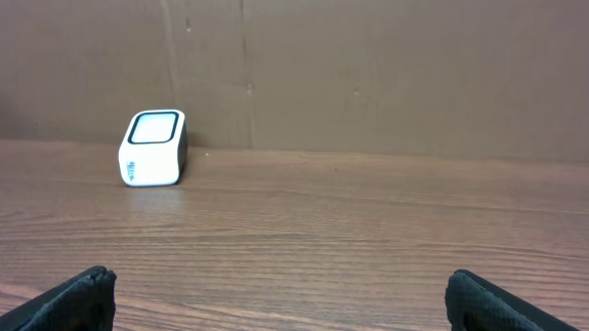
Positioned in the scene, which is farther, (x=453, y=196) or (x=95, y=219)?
(x=453, y=196)

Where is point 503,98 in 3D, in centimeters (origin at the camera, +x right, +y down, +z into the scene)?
(35.0, -11.1, 55.8)

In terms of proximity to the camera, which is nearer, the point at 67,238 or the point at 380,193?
the point at 67,238

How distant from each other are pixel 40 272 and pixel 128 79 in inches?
15.66

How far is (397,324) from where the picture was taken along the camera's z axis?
0.966 ft

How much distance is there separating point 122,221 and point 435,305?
385 mm

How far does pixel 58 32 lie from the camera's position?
0.610m

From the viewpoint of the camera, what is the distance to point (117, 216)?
0.447 metres

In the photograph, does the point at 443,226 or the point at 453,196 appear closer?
the point at 443,226

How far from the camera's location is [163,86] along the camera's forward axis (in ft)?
2.057

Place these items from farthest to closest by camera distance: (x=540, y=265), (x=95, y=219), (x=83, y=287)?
(x=95, y=219) > (x=540, y=265) > (x=83, y=287)

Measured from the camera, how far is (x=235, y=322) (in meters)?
0.297

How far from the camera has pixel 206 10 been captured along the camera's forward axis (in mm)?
557

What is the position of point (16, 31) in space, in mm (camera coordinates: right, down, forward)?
(-535, -259, 622)

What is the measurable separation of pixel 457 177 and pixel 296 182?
0.259 meters

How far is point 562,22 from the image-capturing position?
50.0 cm

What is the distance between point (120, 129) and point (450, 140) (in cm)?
64.7

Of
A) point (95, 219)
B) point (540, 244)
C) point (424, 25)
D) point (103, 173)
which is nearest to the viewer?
point (540, 244)

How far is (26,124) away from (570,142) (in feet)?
3.513

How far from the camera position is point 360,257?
1.220ft

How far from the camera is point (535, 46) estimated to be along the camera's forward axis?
519mm

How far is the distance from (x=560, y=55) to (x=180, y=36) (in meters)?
0.622

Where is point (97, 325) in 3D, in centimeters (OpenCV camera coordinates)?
(-5.2, 4.2, 8.6)
